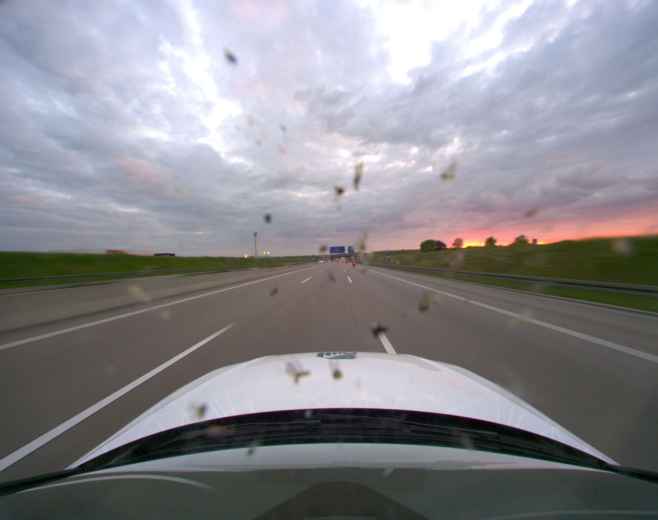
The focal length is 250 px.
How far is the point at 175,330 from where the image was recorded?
17.8ft

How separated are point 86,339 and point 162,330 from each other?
128 cm

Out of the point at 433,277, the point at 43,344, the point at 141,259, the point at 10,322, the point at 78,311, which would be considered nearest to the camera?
the point at 43,344

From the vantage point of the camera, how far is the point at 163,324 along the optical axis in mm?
6031

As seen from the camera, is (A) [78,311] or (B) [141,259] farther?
(B) [141,259]

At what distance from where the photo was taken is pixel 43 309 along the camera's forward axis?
6.31 metres

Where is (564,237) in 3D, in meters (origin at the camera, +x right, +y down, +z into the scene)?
(14.12, -1.29, 15.08)

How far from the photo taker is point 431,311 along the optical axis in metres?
7.15

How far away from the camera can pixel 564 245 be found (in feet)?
49.5

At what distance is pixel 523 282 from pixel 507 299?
564 cm

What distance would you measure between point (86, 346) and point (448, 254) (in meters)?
32.7

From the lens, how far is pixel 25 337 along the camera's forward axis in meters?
5.09

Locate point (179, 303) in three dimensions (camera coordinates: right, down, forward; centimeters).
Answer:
(-571, 164, 911)

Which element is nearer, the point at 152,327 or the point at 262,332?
the point at 262,332

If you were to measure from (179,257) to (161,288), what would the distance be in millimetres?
49329

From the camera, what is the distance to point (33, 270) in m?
24.6

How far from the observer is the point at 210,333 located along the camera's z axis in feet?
17.1

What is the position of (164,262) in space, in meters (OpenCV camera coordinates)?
(-30.31, 0.69, 44.04)

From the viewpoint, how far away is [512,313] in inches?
266

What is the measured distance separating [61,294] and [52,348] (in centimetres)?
341

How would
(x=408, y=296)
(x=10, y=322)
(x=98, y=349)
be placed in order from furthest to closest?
1. (x=408, y=296)
2. (x=10, y=322)
3. (x=98, y=349)

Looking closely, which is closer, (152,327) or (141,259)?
(152,327)

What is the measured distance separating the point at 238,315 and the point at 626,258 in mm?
16219
